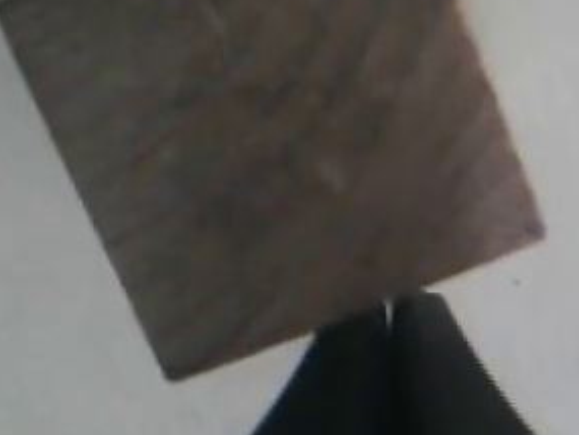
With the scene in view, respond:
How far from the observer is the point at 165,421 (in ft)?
0.472

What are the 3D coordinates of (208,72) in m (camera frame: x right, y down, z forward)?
(-0.007, -0.013, 0.089)

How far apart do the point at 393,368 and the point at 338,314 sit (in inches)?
0.43

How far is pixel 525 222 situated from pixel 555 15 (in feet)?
0.141

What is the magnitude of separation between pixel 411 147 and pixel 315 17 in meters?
0.014

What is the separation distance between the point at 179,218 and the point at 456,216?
0.025 m

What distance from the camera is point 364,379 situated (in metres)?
0.098

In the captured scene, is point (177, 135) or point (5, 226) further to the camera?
point (5, 226)

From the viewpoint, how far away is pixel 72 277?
139mm

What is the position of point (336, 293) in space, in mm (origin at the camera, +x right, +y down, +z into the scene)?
(4, 7, 94)

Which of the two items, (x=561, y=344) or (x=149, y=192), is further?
(x=561, y=344)

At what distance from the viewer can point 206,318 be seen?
3.77 inches

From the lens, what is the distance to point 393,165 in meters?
0.090

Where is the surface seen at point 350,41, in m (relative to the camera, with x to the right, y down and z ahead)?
(0.005, -0.015, 0.087)

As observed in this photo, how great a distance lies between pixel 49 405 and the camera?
0.144m

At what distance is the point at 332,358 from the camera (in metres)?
0.101

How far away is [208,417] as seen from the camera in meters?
0.143

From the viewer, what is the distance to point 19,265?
0.139 meters
